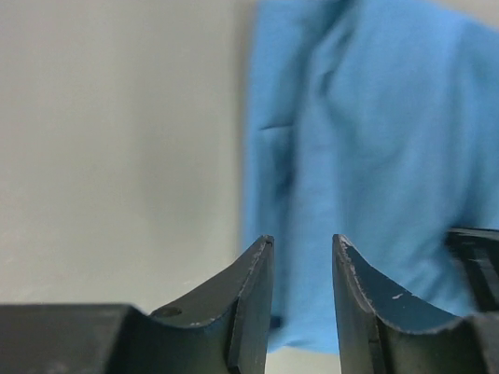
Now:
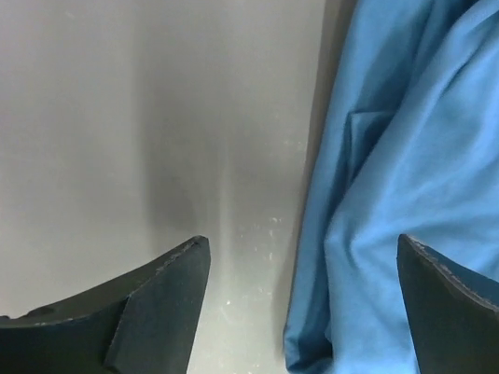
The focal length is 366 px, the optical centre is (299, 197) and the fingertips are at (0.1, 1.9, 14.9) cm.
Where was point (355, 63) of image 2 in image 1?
[255, 96]
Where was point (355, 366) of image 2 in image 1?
[305, 333]
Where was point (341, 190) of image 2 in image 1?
[268, 195]
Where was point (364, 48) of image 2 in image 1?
[259, 85]
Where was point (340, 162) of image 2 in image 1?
[258, 167]
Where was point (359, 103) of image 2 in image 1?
[264, 122]
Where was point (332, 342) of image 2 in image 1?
[282, 314]
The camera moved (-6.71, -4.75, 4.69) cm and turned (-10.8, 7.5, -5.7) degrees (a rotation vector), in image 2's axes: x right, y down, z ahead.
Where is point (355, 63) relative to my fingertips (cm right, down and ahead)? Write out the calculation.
In image 1: (255, 96)
Lens distortion: small
Corrected for the turn = (255, 96) rotated by (10.8, -7.5, 5.7) degrees = (215, 6)
Shift in x = 215 - 355 = -140 px
Pixels from centre = 215 - 299 = -84 px
Depth = (focal length · move right - pixels from centre · move ahead) / shift = (366 · (-6.71) - (-84) · 4.69) / (-140) = (-2455.86 - (-393.96)) / (-140) = -2061.9 / (-140) = 14.7 cm
Right of the camera = (x - centre x) · depth / focal length = (355 - 299) · 14.7 / 366 = 2.2 cm
Down from the camera = (y - centre y) · depth / focal length = (63 - 197) · 14.7 / 366 = -5.4 cm
From the fingertips = (right, down, depth) - fingertips = (2.2, -5.4, 14.7) - (0.1, 1.9, 14.9) = (2.1, -7.3, -0.2) cm
Would the fingertips close on that exact spot? no
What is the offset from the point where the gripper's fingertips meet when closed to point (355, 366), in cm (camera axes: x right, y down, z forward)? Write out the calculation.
In image 1: (305, 333)
Lens distortion: small
Corrected for the turn = (305, 333) rotated by (10.8, -7.5, 5.7) degrees = (248, 257)
Shift in y = 257 - 366 = -109 px
Pixels from centre = 257 - 197 = 60 px
Depth = (focal length · move down - pixels from centre · move ahead) / shift = (366 · (-4.75) - 60 · 4.69) / (-109) = (-1738.5 - 281.4) / (-109) = -2019.9 / (-109) = 18.5 cm
Right of the camera = (x - centre x) · depth / focal length = (355 - 299) · 18.5 / 366 = 2.8 cm
Down from the camera = (y - centre y) · depth / focal length = (366 - 197) · 18.5 / 366 = 8.5 cm
From the fingertips = (right, down, depth) - fingertips = (2.8, 8.5, 18.5) - (0.1, 1.9, 14.9) = (2.7, 6.6, 3.6) cm
Would the fingertips close on that exact spot? no
